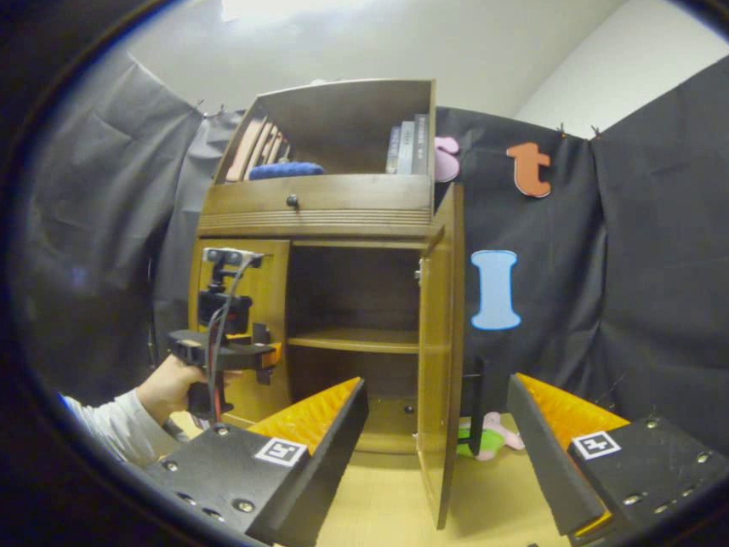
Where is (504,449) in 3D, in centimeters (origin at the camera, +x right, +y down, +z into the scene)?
(32.0, 53.1, 50.0)

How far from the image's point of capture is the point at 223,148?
0.967 metres

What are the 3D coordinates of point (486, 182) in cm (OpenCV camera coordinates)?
(44.7, -39.9, 90.7)

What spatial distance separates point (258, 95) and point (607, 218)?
1.427 meters

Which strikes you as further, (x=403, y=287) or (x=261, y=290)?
(x=403, y=287)

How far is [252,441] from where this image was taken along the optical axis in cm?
7.7

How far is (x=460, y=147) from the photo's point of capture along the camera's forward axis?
3.081 feet

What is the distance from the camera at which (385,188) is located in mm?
533

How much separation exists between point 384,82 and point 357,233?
1.946 ft

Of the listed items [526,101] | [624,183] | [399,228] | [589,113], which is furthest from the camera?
[526,101]

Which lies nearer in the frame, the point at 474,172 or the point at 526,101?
the point at 474,172

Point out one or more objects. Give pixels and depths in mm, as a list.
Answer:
- cabinet [330, 210]: 543 mm

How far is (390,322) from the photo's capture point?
2.749 ft

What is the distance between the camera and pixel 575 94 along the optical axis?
1.016m

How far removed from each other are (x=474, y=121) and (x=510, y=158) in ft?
0.870

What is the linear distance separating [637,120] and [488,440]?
4.744ft

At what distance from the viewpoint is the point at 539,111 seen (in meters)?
1.521

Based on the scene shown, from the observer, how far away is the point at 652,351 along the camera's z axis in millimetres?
445
